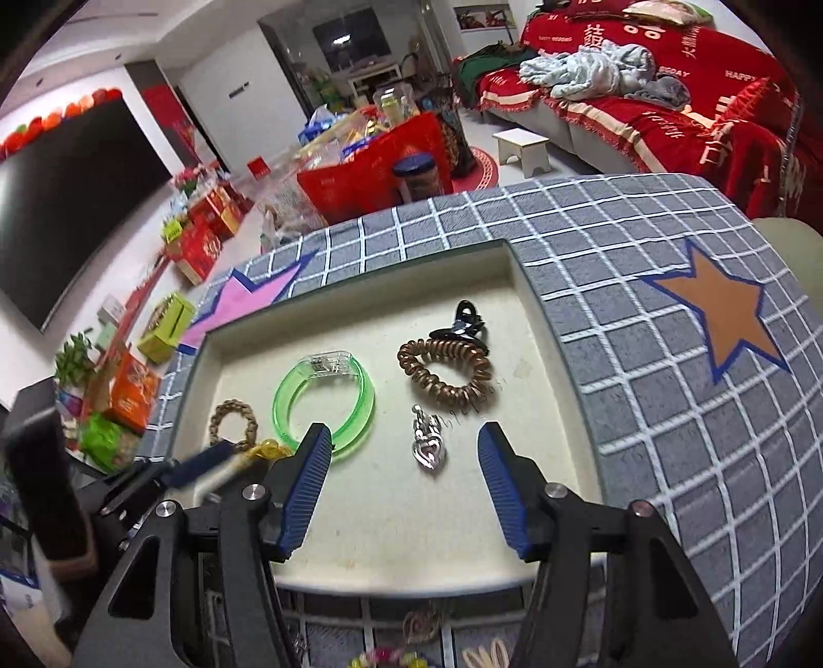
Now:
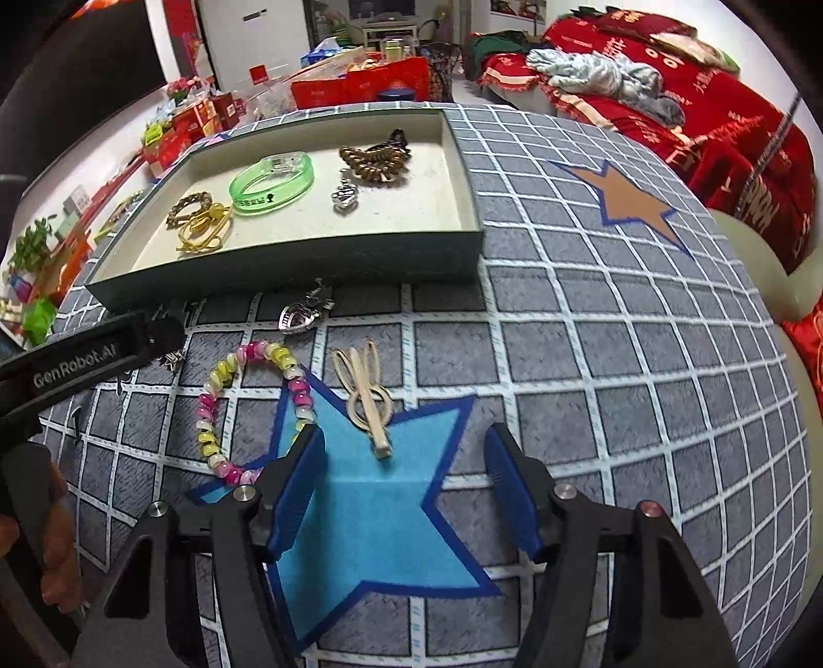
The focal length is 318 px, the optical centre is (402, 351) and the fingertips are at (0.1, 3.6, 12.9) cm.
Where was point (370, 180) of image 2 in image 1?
[451, 404]
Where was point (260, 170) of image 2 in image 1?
[301, 376]
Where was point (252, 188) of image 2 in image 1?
[299, 405]
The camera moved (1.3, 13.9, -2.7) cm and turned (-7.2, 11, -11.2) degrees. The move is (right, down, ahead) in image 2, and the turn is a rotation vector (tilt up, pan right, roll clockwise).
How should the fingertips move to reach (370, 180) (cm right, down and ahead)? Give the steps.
Same point in image 1: (451, 404)
Lens distortion: too large to triangulate
Estimated depth ≈ 21.8 cm
Right of the camera ≈ -2.5 cm
Down from the camera ≈ -13.2 cm
Offset = (right, down, depth) − fingertips = (-2.5, -13.2, 21.8) − (0.1, 3.6, 12.9) = (-2.6, -16.8, 8.9) cm
Between the fingers? no
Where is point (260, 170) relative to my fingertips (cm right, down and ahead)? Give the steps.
Same point in image 1: (301, 376)
Lens distortion: too large to triangulate
Estimated depth ≈ 23.6 cm
Right of the camera ≈ -13.1 cm
Down from the camera ≈ -16.7 cm
Offset = (right, down, depth) − fingertips = (-13.1, -16.7, 23.6) − (0.1, 3.6, 12.9) = (-13.2, -20.3, 10.7) cm
Between the fingers? no
